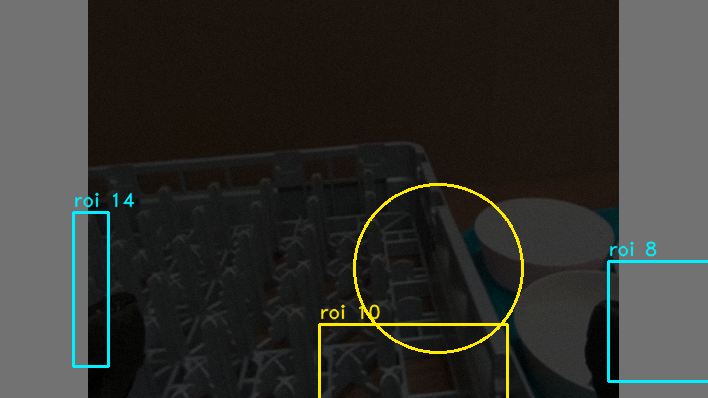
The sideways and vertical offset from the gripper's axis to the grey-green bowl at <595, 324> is 4.7 centimeters to the right and 0.0 centimeters down.
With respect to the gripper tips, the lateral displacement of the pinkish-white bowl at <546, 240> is 16.9 centimeters to the right.
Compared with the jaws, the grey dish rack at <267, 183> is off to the left.
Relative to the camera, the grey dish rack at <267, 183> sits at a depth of 47.5 centimeters.
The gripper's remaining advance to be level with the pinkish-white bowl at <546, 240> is 28.7 centimeters.
